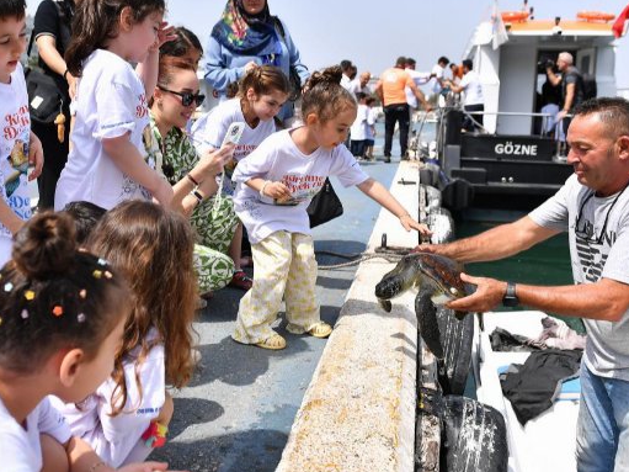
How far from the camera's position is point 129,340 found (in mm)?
2118

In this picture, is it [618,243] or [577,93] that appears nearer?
[618,243]

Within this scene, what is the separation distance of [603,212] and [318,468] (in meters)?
1.64

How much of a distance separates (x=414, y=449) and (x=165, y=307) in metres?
1.17

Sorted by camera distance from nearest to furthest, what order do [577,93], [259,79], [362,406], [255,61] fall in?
[362,406]
[259,79]
[255,61]
[577,93]

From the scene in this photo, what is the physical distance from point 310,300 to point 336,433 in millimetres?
1652

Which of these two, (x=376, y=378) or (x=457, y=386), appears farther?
(x=457, y=386)

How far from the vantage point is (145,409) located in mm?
2031

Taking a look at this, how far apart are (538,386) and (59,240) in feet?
12.7

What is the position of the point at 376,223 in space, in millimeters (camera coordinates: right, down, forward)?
(627, -128, 7094)

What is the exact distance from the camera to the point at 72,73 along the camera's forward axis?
309 centimetres

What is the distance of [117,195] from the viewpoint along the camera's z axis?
311 cm

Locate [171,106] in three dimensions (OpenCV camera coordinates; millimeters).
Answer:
(-857, -777, 4037)

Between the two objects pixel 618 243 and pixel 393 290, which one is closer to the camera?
pixel 618 243

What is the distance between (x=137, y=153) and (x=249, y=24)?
2416 mm

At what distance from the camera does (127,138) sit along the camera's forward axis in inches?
116

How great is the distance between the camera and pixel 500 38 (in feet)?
43.7

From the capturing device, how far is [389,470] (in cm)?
229

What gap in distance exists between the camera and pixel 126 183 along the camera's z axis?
3.14 meters

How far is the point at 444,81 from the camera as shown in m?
16.4

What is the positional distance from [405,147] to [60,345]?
44.5 ft

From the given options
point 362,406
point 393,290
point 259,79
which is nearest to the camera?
point 362,406

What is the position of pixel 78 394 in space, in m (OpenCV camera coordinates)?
(-0.55, 0.37, 1.56)
